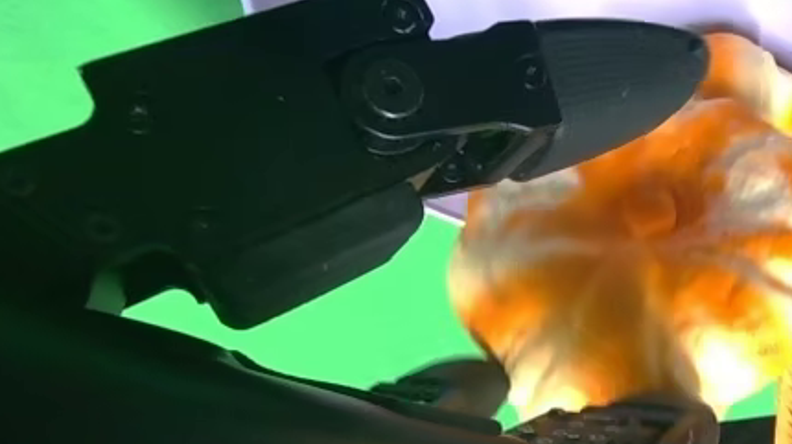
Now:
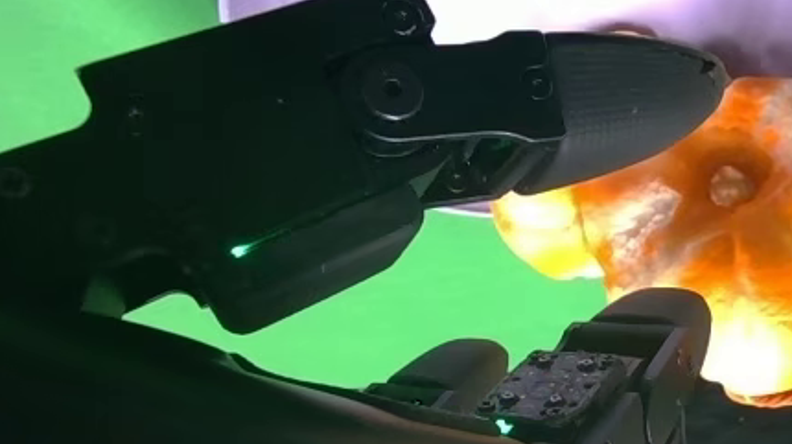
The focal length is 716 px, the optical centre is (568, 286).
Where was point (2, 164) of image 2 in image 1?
on the gripper
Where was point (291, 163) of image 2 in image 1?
on the gripper
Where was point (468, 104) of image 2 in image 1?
on the gripper
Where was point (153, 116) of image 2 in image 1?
on the gripper
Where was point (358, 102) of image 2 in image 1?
on the gripper
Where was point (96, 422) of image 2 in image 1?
on the gripper
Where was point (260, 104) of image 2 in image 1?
on the gripper
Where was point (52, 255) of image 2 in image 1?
on the gripper
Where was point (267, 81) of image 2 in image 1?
on the gripper
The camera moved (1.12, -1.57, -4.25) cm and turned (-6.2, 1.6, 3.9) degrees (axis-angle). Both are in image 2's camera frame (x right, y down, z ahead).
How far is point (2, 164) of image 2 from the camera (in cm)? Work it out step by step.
Match in image 1: it moves with the camera, so can't triangulate
Depth by eye ≈ 6.2 cm
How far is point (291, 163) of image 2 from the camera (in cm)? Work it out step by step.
Match in image 1: it moves with the camera, so can't triangulate
Depth by eye ≈ 7.4 cm
